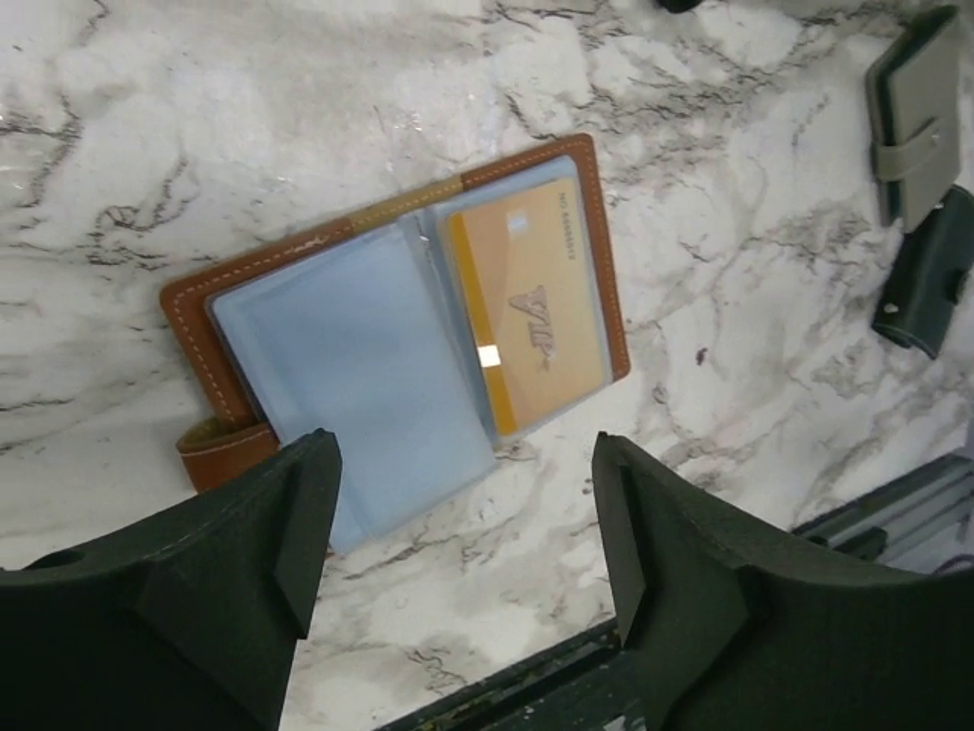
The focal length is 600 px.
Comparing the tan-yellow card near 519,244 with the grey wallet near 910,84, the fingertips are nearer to the tan-yellow card.
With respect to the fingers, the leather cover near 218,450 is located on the left.
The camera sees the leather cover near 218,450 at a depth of 0.17 m.
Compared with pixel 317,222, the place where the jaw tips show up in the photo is lower.
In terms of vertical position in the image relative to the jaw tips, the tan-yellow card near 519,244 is further up.
